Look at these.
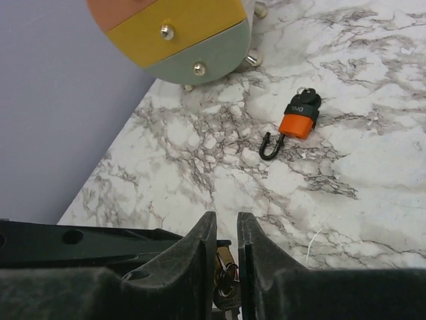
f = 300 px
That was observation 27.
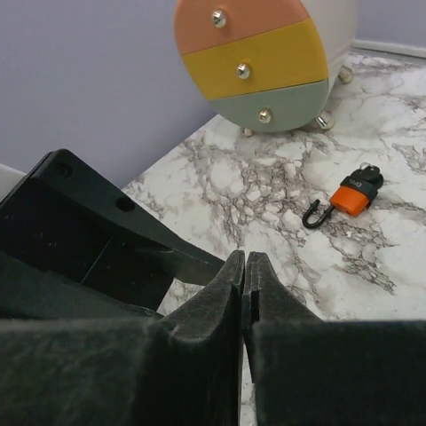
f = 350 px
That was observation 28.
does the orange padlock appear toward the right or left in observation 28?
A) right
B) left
A
